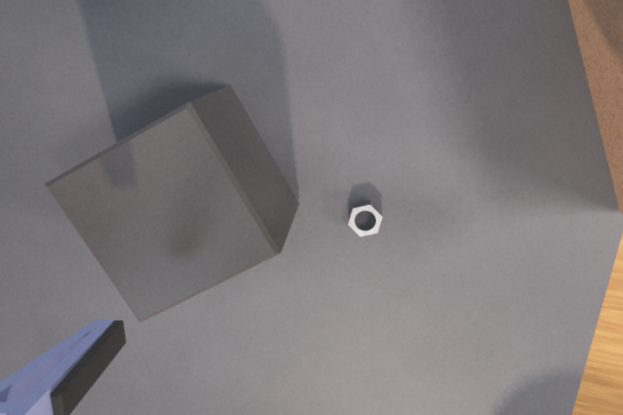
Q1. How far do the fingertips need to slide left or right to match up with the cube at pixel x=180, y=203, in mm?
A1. left 46 mm

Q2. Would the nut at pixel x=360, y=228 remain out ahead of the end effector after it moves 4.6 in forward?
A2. no

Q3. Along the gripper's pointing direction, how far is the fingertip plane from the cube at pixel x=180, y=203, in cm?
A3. 2.2 cm

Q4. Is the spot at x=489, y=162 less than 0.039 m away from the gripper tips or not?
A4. no

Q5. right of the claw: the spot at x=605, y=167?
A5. yes

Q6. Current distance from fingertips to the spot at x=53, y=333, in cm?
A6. 13.5 cm

